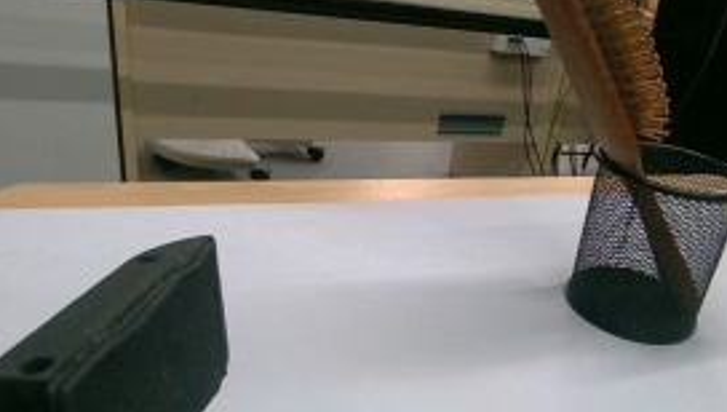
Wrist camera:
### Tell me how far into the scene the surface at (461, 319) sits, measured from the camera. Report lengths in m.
In camera coordinates, the surface at (461, 319) has a depth of 0.331m.

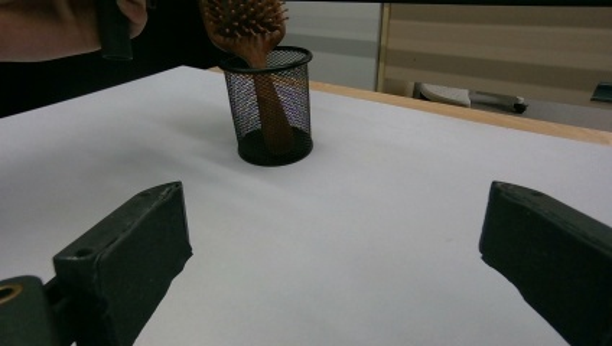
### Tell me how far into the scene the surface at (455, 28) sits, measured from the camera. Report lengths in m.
In camera coordinates, the surface at (455, 28) has a depth of 1.244m.

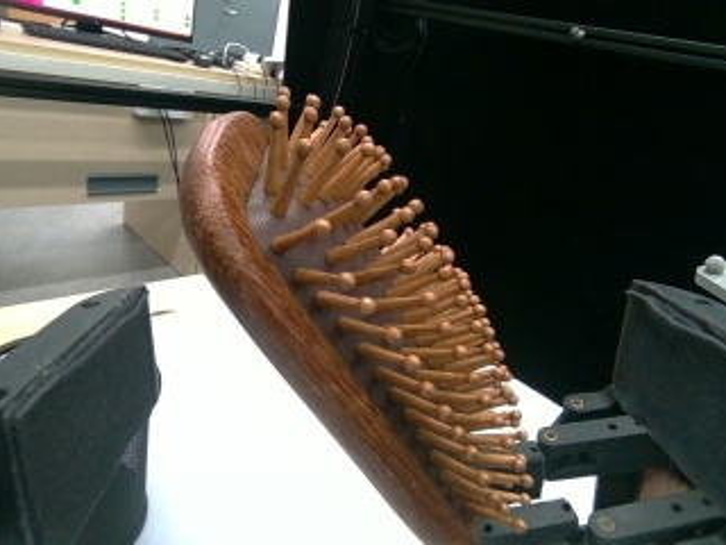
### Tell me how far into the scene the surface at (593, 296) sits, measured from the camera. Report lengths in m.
In camera coordinates, the surface at (593, 296) has a depth of 1.220m.

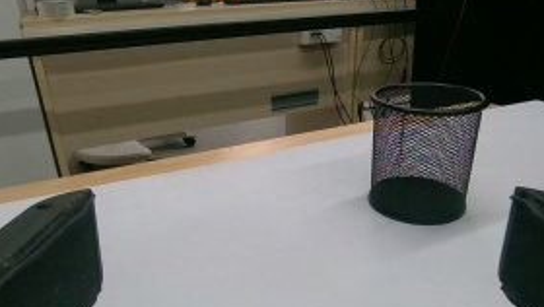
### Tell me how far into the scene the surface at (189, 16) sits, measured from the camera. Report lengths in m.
In camera coordinates, the surface at (189, 16) has a depth of 1.416m.

